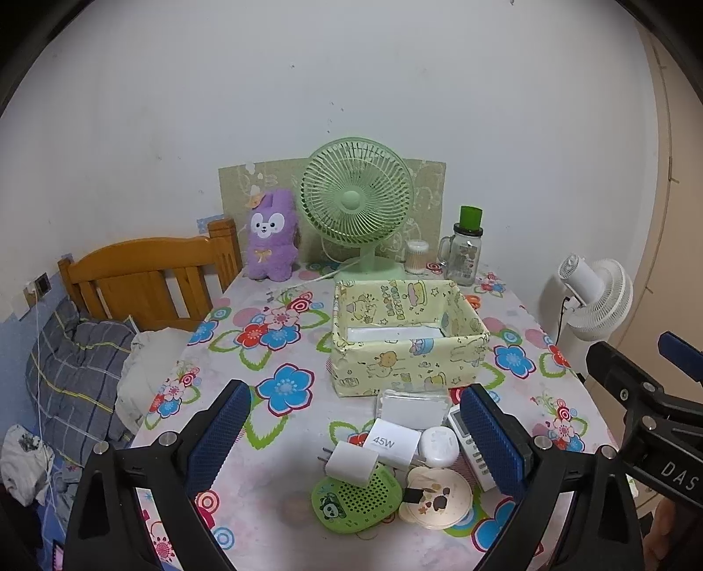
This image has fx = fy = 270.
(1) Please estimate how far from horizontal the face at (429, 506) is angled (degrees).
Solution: 0 deg
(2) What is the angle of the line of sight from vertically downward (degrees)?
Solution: 62 deg
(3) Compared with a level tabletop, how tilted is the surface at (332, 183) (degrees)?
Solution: 85 deg
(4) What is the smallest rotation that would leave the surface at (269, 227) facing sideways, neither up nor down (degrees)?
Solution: 36 deg
